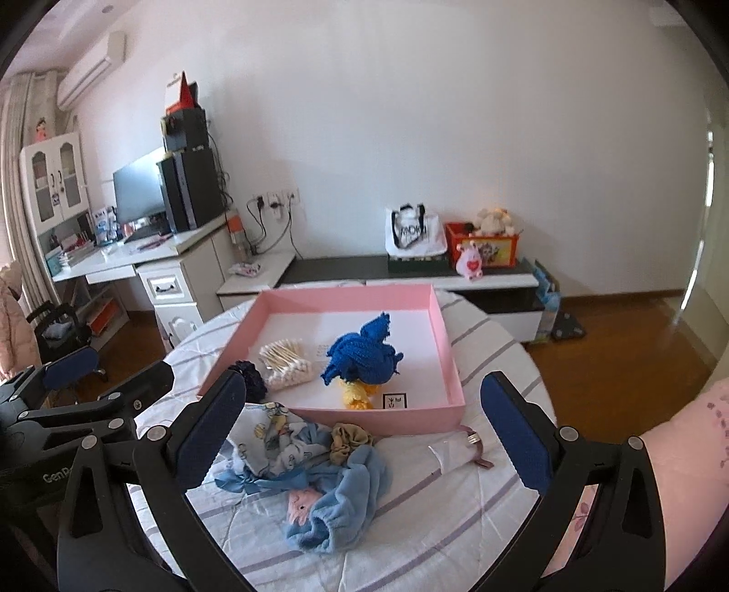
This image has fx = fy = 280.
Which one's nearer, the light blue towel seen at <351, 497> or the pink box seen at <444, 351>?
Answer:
Should be the light blue towel.
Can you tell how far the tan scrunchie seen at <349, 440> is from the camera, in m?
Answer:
0.249 m from the camera.
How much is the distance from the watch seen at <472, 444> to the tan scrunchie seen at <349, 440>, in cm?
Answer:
Straight line: 12.3 cm.
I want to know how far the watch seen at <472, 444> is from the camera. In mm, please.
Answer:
Its depth is about 234 mm.
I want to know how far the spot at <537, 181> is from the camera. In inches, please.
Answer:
It's roughly 50.2 in from the lens.
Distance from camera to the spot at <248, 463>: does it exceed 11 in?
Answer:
No
